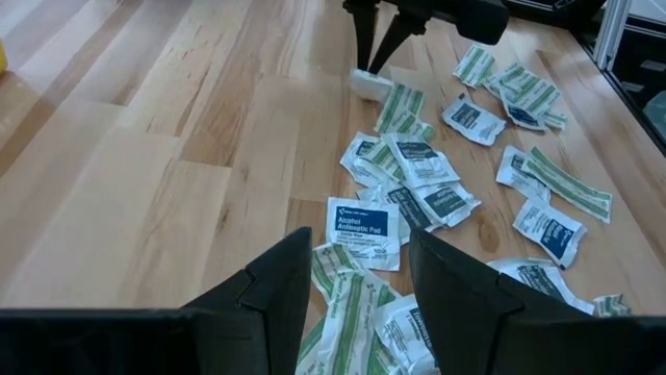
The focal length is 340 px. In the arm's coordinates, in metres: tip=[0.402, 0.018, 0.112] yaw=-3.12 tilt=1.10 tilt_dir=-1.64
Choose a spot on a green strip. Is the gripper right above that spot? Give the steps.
Green strip: at (346, 347)
Going straight down, the gripper lands at: (320, 346)
Offset right in the picture ~ 0.014 m
Offset up in the picture ~ 0.001 m
Picture right, in the arm's axes = (cos(yaw), sin(yaw)) = (cos(-3.12), sin(-3.12)) = (-1.000, -0.022)
Picture up, in the arm's axes = (-sin(yaw), cos(yaw)) = (0.022, -1.000)
Move = offset right * picture right + offset up * picture up = 0.014 * (-1.000, -0.022) + 0.001 * (0.022, -1.000) = (-0.014, -0.001) m
Target = tip + move = (0.402, 0.018) + (-0.014, -0.001) = (0.388, 0.017) m
Distance to move = sqrt((-0.014)**2 + (-0.001)**2) = 0.014 m
Lined up (within 0.02 m)? 0.014 < 0.02, so yes
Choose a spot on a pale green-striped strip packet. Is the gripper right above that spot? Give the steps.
Pale green-striped strip packet: at (588, 198)
Going straight down, the gripper lands at: (320, 346)
Offset right in the picture ~ 0.240 m
Offset up in the picture ~ 0.140 m
Picture right, in the arm's axes = (cos(yaw), sin(yaw)) = (cos(-3.12), sin(-3.12)) = (-1.000, -0.022)
Picture up, in the arm's axes = (-sin(yaw), cos(yaw)) = (0.022, -1.000)
Move = offset right * picture right + offset up * picture up = 0.240 * (-1.000, -0.022) + 0.140 * (0.022, -1.000) = (-0.237, -0.145) m
Target = tip + move = (0.402, 0.018) + (-0.237, -0.145) = (0.165, -0.127) m
Distance to move = sqrt((-0.237)**2 + (-0.145)**2) = 0.278 m
Lined up (within 0.02 m)? 0.278 >= 0.02, so no
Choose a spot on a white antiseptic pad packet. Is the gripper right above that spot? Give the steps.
White antiseptic pad packet: at (361, 222)
Going straight down, the gripper lands at: (320, 346)
Offset right in the picture ~ 0.026 m
Offset up in the picture ~ 0.084 m
Picture right, in the arm's axes = (cos(yaw), sin(yaw)) = (cos(-3.12), sin(-3.12)) = (-1.000, -0.022)
Picture up, in the arm's axes = (-sin(yaw), cos(yaw)) = (0.022, -1.000)
Move = offset right * picture right + offset up * picture up = 0.026 * (-1.000, -0.022) + 0.084 * (0.022, -1.000) = (-0.024, -0.085) m
Target = tip + move = (0.402, 0.018) + (-0.024, -0.085) = (0.378, -0.067) m
Distance to move = sqrt((-0.024)**2 + (-0.085)**2) = 0.088 m
Lined up (within 0.02 m)? 0.088 >= 0.02, so no
